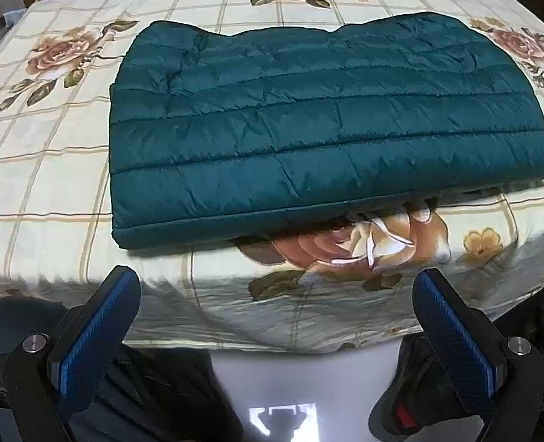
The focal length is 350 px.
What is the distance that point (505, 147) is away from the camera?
10.83 inches

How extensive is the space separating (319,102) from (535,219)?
0.270 meters

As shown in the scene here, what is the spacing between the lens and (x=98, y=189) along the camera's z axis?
0.343m

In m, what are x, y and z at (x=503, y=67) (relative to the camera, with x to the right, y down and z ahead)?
(0.271, -0.170, 0.311)

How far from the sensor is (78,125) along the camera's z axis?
15.75 inches

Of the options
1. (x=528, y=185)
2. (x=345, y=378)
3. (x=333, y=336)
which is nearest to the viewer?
(x=528, y=185)

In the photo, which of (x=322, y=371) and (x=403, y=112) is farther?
(x=322, y=371)

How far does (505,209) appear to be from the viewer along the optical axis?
31.1cm

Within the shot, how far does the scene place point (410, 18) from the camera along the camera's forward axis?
0.379 metres

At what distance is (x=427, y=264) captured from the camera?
305 millimetres

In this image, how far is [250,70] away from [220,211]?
0.142 metres

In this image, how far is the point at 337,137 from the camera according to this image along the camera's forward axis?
263 millimetres

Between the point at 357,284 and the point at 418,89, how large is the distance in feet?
0.633

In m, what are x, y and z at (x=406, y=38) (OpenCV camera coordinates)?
(0.162, -0.213, 0.353)

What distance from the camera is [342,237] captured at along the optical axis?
1.006 feet

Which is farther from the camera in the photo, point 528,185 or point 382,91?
point 528,185

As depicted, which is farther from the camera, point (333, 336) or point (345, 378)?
point (345, 378)

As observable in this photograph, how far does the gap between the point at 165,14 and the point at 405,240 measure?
60.1 centimetres

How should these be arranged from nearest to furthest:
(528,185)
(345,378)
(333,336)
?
(528,185)
(333,336)
(345,378)

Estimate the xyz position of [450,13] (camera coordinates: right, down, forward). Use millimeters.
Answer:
(384, -431, 574)

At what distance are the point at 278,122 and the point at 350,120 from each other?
0.057 metres

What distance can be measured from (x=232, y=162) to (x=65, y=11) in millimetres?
724

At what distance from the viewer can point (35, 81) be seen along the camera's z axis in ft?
1.556
